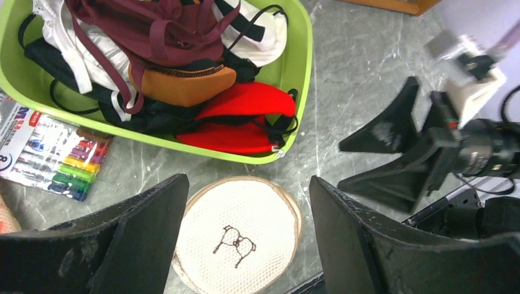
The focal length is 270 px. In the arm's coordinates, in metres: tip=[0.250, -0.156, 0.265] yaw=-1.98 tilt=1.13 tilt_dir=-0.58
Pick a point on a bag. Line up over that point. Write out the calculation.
Bag: at (232, 128)
Spot straight below the gripper: (202, 193)
Gap right in the picture ≈ 0.043 m
Gap up in the picture ≈ 0.097 m
Picture right, in the arm's axes = (cos(yaw), sin(yaw)) = (cos(-1.98), sin(-1.98)) = (-0.398, -0.917)
Picture up, in the arm's axes = (-sin(yaw), cos(yaw)) = (0.917, -0.398)
Move = gap right × picture right + gap up × picture up = 0.043 × (-0.398, -0.917) + 0.097 × (0.917, -0.398) = (0.072, -0.078) m
New position = tip + move = (0.250, -0.156) + (0.072, -0.078) = (0.322, -0.234) m
Length of the move = √(0.072² + (-0.078)²) = 0.106 m
Already lined up (within 0.02 m)? 0.106 ≥ 0.02, so no
